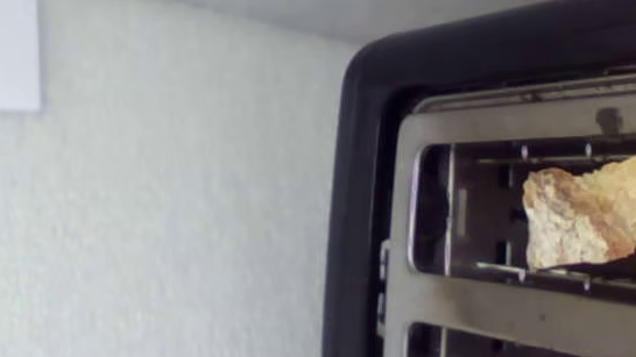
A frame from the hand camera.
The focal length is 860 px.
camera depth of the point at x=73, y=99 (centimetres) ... 43.2
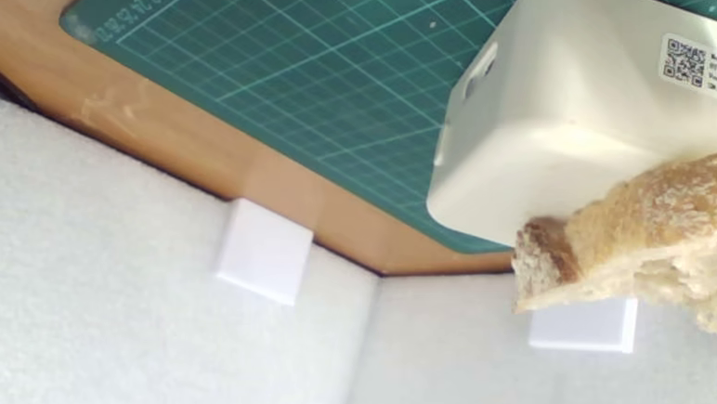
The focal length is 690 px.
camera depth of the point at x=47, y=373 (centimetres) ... 43.4
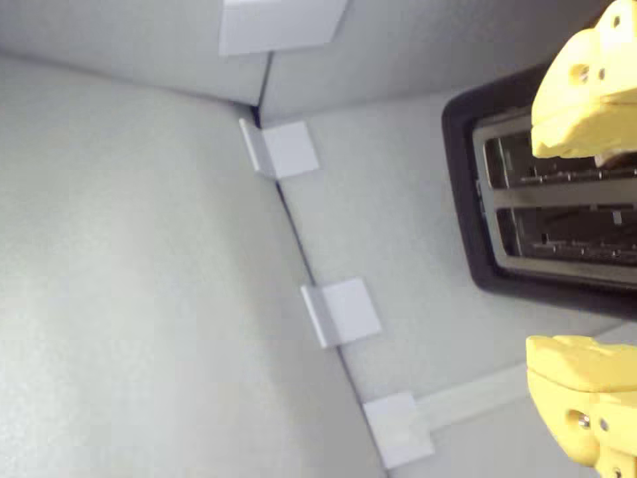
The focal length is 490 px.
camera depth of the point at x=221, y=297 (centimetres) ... 43.3
